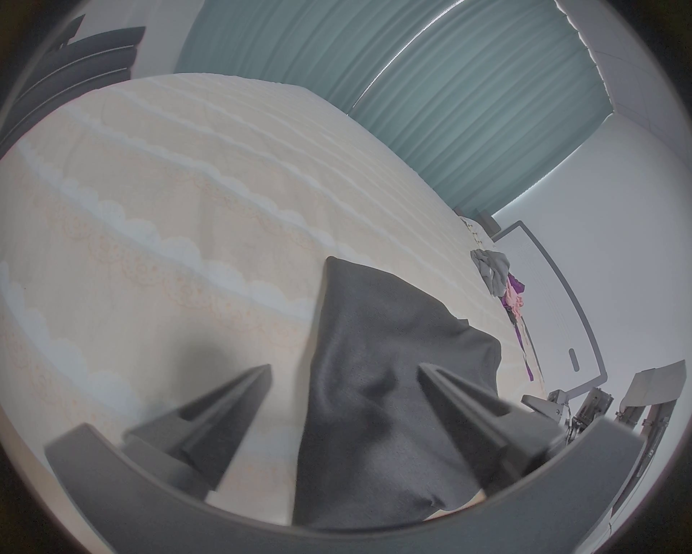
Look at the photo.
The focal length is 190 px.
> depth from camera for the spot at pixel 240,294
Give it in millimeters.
approx. 98 millimeters
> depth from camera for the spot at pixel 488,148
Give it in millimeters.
approx. 1144 millimeters
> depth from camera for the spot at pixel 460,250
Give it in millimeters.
approx. 595 millimeters
